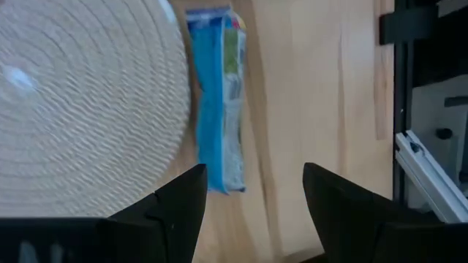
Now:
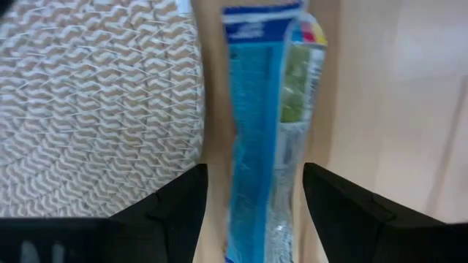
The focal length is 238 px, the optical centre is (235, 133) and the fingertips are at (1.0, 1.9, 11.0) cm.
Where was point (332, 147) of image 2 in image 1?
[265, 91]
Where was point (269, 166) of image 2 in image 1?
[221, 103]
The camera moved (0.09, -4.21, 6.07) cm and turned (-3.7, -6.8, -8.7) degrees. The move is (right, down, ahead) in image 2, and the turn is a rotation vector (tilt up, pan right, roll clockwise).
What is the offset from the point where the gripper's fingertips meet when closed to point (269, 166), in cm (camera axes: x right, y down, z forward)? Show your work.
Same point in image 1: (221, 103)
Lens distortion: small
Corrected for the turn = (221, 103) rotated by (3.7, 6.8, 8.7) degrees = (255, 88)
Parallax in y = 88 - 166 = -78 px
Pixels from centre = 88 - 133 = -45 px
Depth = (focal length * move down - pixels from centre * move ahead) / parallax = (238 * (-4.21) - (-45) * 6.07) / (-78) = (-1001.98 - (-273.15)) / (-78) = -728.83 / (-78) = 9.3 cm
Right of the camera = (x - centre x) * depth / focal length = (269 - 235) * 9.3 / 238 = 1.3 cm
Down from the camera = (y - centre y) * depth / focal length = (166 - 133) * 9.3 / 238 = 1.3 cm
Offset = (right, down, depth) - fingertips = (1.3, 1.3, 9.3) - (1.0, 1.9, 11.0) = (0.3, -0.6, -1.7) cm
Between the fingers? maybe
